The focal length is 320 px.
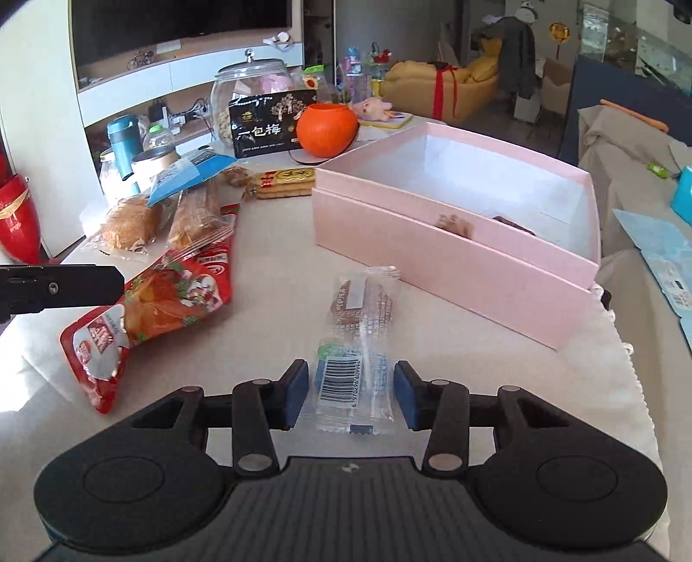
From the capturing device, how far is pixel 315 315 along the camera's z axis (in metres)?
0.20

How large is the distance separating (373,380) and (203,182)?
24.2 centimetres

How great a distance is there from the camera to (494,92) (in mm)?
1544

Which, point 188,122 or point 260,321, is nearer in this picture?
point 260,321

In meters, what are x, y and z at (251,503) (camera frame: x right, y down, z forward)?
(-0.017, 0.036, 0.044)

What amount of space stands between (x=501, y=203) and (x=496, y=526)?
0.34 metres

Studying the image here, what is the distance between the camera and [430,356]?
180mm

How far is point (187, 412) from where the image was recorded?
0.07 metres

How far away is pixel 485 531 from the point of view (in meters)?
0.04

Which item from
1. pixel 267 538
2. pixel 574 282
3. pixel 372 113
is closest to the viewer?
pixel 267 538

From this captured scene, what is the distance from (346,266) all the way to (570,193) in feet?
0.84

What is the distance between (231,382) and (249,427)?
109 mm

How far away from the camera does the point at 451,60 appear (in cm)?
326.4

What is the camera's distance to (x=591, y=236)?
177mm

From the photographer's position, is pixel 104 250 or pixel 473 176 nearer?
pixel 104 250

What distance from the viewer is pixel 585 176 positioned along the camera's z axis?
253 millimetres

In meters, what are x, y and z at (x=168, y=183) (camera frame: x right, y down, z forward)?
(-0.169, -0.100, 0.253)

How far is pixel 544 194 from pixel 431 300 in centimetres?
20.9

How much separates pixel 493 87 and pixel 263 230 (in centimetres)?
191.6

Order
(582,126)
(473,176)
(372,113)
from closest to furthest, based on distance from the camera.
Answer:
(473,176), (372,113), (582,126)

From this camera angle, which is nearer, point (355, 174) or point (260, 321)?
point (260, 321)

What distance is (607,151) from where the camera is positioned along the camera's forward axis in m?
0.99

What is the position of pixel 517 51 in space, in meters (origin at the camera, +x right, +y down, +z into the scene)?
(0.927, -1.335, 1.234)
